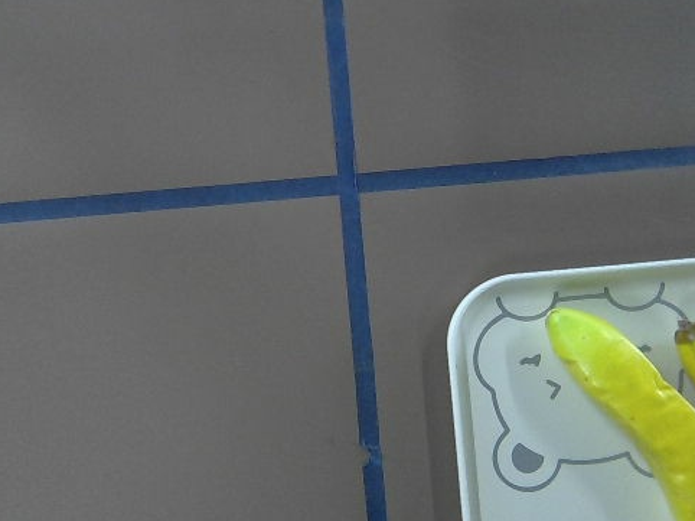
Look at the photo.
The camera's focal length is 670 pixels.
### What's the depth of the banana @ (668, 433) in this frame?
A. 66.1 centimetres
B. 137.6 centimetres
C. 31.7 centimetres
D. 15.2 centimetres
C

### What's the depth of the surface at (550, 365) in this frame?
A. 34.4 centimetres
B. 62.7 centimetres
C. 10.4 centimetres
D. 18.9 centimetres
A

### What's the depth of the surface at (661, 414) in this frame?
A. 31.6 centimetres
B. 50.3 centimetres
A

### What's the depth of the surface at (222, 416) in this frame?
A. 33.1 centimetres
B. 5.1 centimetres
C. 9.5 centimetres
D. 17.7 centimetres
A

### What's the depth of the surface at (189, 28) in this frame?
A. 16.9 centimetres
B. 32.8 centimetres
B

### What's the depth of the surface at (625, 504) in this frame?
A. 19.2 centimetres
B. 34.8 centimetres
B

